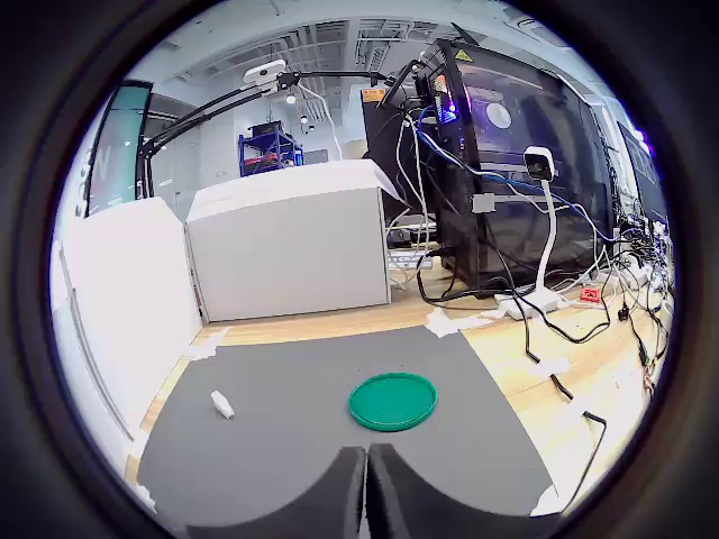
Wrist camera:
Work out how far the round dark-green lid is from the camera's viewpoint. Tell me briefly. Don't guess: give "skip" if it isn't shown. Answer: About 0.285 metres.
